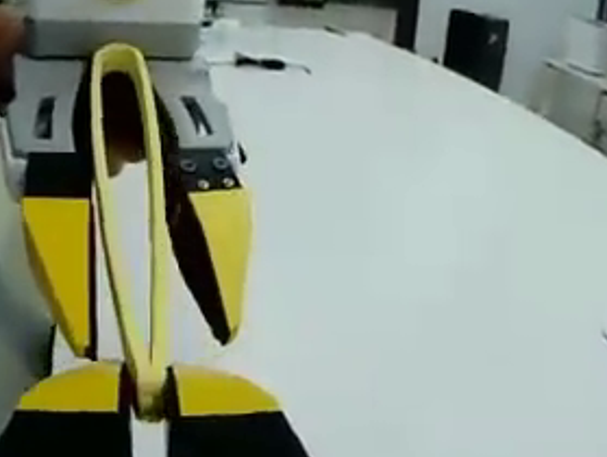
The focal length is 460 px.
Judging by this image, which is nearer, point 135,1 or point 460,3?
point 135,1

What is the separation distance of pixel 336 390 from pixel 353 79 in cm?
98.9

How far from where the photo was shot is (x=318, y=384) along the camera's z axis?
1.235 ft

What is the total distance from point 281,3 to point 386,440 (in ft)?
19.99

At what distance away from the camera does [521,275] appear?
0.55 metres

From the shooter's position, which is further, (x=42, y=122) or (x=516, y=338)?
(x=516, y=338)

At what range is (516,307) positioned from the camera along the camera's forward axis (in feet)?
1.62

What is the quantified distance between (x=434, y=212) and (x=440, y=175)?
0.13 metres

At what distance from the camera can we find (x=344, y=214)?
61.1cm

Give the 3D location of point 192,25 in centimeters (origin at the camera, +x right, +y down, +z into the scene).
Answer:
(-4.4, -8.6, 17.6)

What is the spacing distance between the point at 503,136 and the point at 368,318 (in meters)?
0.72

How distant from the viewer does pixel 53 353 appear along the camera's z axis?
1.113 ft

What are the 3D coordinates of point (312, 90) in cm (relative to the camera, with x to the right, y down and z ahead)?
(2.9, -32.4, 106.7)

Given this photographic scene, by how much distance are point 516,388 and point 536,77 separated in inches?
100.40

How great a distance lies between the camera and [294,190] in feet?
2.11

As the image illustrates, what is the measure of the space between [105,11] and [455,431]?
1.275ft

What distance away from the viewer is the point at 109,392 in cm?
8.7

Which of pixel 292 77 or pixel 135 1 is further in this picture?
pixel 292 77

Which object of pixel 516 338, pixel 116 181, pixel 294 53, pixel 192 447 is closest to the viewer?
pixel 192 447

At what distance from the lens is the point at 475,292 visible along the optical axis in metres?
0.51

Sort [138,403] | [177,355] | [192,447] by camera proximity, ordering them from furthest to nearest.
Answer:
1. [177,355]
2. [138,403]
3. [192,447]

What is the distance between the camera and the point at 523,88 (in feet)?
8.18

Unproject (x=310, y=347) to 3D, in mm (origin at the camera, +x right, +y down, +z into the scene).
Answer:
(10, 107, 409)
